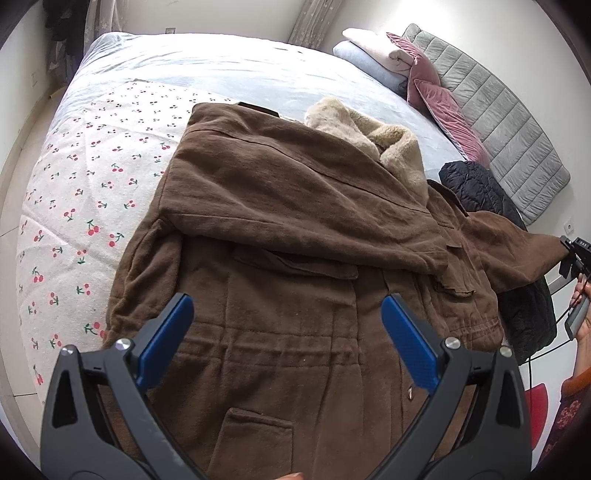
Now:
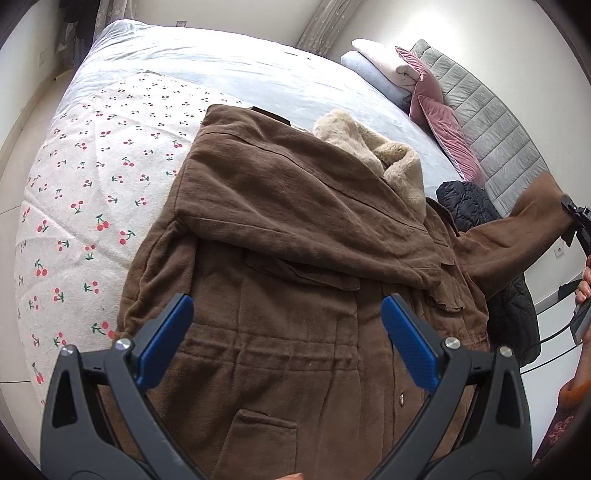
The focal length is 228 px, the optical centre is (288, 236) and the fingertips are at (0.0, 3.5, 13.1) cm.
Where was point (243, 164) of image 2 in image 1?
[226, 158]
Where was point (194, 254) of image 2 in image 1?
[179, 250]
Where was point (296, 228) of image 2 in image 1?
[285, 218]
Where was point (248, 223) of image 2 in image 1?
[232, 216]
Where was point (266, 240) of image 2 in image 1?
[251, 232]
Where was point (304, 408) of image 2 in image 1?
[299, 406]
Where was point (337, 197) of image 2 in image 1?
[329, 183]
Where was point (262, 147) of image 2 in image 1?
[247, 140]
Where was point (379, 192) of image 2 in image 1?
[375, 176]
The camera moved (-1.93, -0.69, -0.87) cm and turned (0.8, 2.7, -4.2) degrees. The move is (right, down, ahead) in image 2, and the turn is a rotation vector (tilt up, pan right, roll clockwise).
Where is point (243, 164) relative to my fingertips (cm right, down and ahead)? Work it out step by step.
Same point in image 1: (226, 158)
Lens distortion: small
Corrected for the turn = (226, 158) rotated by (-0.8, -2.7, 4.2) degrees = (220, 156)
Parallax in x = 220 - 243 = -23 px
Pixels from centre = 220 - 288 = -68 px
Depth = (focal length * move right - pixels from centre * move ahead) / parallax = (228 * (-1.93) - (-68) * (-0.87)) / (-23) = (-440.04 - 59.16) / (-23) = -499.2 / (-23) = 21.7 cm
Right of the camera: about -4.5 cm
Down from the camera: about -7.2 cm
From the fingertips = (right, down, depth) - fingertips = (-4.5, -7.2, 21.7) - (0.0, 3.5, 13.1) = (-4.5, -10.7, 8.6) cm
Between the fingers? no
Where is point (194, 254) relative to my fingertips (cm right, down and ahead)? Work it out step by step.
Same point in image 1: (179, 250)
Lens distortion: too large to triangulate
Depth: about 16.2 cm
Right of the camera: about -7.1 cm
Down from the camera: about 1.3 cm
From the fingertips = (right, down, depth) - fingertips = (-7.1, 1.3, 16.2) - (0.0, 3.5, 13.1) = (-7.1, -2.2, 3.1) cm
Between the fingers? no
